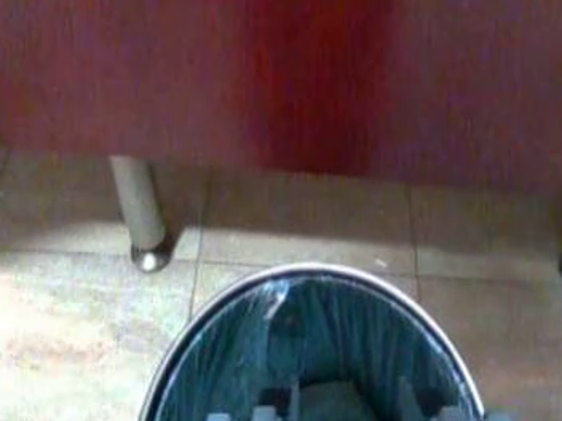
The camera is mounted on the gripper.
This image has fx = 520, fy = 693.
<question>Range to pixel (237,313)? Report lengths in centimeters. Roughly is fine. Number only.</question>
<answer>39</answer>
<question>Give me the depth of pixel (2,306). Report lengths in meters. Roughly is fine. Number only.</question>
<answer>0.71</answer>
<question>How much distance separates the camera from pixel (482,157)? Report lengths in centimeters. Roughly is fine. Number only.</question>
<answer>50</answer>
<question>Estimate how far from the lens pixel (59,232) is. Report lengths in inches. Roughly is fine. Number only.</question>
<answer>30</answer>
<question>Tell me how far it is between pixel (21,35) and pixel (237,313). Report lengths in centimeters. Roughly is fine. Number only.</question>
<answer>26</answer>
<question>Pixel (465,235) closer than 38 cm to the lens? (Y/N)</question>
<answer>N.</answer>
